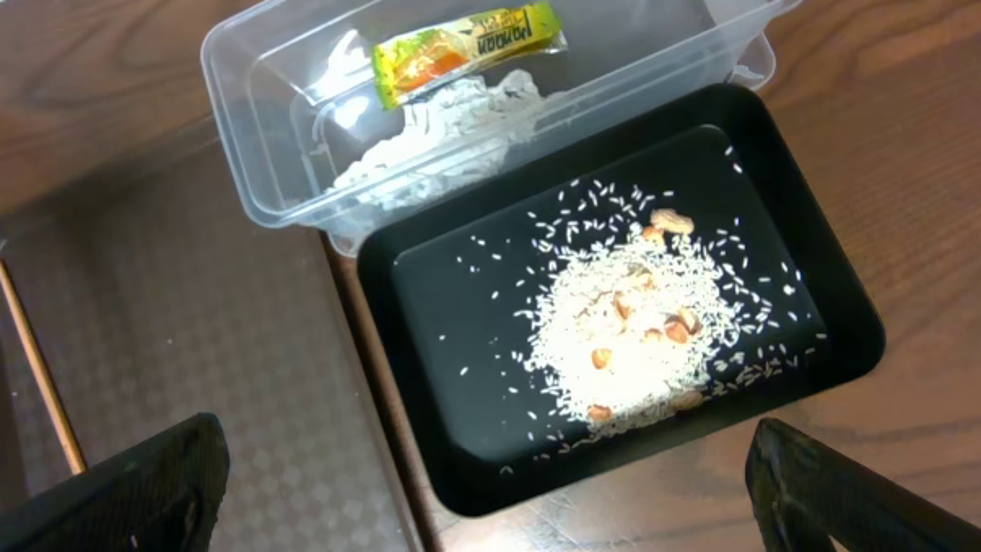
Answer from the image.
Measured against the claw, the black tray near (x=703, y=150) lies right.
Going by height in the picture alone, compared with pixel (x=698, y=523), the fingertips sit higher.
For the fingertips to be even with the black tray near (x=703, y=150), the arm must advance 28 centimeters.
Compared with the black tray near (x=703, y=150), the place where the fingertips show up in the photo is lower.
